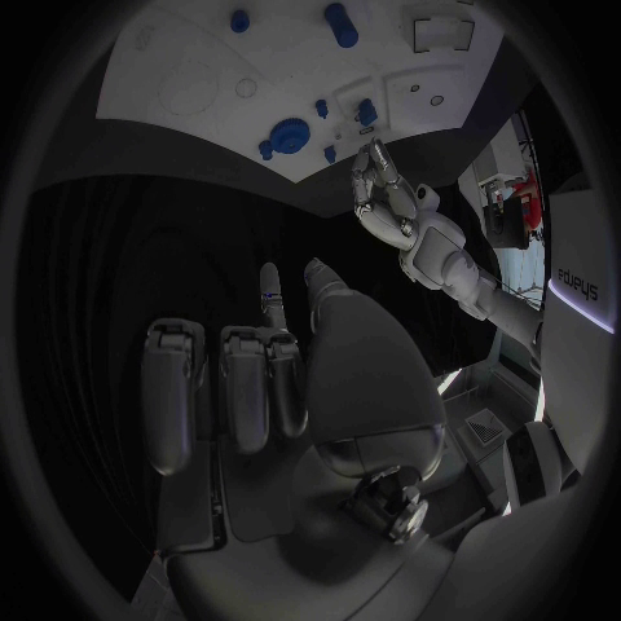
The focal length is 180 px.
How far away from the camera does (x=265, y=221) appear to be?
0.85m

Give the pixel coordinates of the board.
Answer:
(196,66)

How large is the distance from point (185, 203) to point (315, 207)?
1.932 feet

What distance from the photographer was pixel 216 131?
0.17 metres

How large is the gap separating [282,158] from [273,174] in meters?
0.06

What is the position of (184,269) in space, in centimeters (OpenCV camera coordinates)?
(-52.6, -14.0, 63.4)

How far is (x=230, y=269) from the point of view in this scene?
756 millimetres

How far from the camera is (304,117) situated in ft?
0.62

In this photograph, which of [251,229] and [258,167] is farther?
[251,229]

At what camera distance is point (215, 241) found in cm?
71.3

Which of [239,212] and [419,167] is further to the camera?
[239,212]

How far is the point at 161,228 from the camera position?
56.4 cm

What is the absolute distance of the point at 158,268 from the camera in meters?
0.57

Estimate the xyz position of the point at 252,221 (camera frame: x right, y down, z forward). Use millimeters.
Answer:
(-271, -359, 817)

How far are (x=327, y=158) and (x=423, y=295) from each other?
3.450ft

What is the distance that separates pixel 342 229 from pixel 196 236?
0.80 m

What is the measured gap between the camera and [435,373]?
43.16 inches

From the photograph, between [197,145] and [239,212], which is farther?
[239,212]
